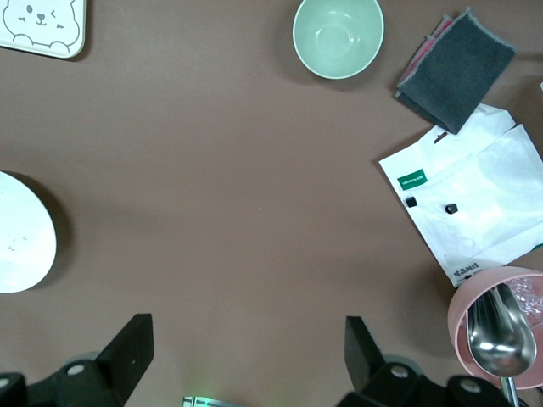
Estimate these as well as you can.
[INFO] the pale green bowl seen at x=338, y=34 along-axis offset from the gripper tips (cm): 34.0
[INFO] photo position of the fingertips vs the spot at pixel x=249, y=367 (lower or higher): higher
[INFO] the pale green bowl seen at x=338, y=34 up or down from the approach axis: up
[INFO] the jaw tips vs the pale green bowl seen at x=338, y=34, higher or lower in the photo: lower
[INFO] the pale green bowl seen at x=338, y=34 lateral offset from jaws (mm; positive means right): 107
